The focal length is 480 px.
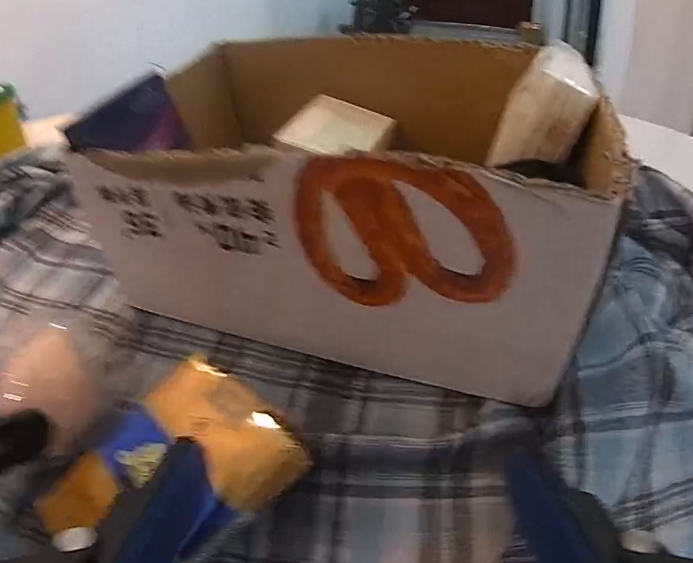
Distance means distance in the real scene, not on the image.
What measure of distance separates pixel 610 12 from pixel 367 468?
66.15 inches

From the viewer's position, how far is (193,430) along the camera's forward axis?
13.7cm

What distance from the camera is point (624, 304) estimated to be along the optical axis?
0.548ft

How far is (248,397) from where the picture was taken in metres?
0.143

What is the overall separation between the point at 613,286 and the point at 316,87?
0.601ft

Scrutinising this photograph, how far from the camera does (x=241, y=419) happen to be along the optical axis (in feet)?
0.455

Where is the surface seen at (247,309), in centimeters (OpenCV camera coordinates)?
(-4.0, 1.1, 18.8)

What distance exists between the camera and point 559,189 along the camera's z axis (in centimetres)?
10.5

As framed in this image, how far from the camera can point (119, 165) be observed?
0.161m

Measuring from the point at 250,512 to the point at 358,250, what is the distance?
87 millimetres

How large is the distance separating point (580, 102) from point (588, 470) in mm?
127

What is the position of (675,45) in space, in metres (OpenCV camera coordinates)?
(0.936, -0.707, 0.997)

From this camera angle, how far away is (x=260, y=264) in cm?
16.8

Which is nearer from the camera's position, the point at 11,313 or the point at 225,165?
the point at 225,165

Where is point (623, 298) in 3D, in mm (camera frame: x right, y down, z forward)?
(113, 5, 170)

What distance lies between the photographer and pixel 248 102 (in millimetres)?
271

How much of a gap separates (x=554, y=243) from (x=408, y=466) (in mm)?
92

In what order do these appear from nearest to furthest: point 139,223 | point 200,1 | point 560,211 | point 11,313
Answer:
point 560,211
point 139,223
point 11,313
point 200,1

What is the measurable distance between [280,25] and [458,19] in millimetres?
2369

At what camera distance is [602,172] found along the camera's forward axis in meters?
0.125

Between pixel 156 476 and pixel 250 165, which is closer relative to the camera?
pixel 156 476

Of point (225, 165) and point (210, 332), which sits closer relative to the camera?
point (225, 165)

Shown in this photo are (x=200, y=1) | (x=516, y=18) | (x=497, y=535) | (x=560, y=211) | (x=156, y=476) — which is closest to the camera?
(x=156, y=476)
